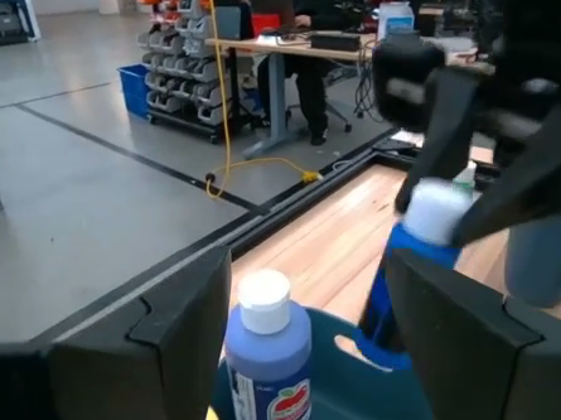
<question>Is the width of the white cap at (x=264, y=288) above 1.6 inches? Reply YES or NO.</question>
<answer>NO</answer>
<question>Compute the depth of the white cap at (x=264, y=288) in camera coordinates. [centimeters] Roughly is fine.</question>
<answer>~21 centimeters</answer>
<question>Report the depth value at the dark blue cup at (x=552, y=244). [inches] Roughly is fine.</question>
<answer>~15 inches</answer>
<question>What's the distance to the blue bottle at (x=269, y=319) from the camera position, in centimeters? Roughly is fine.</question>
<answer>~21 centimeters</answer>
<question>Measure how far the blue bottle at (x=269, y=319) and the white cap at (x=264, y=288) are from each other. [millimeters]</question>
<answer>~16 millimeters</answer>
